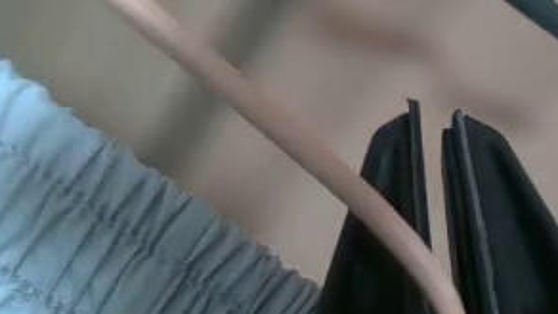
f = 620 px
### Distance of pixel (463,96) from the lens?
Around 72 centimetres

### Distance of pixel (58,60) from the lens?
Around 65 centimetres

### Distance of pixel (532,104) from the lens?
Around 71 centimetres

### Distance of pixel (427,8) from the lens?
Around 63 centimetres

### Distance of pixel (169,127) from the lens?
Around 73 centimetres

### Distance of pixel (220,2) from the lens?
Around 61 centimetres

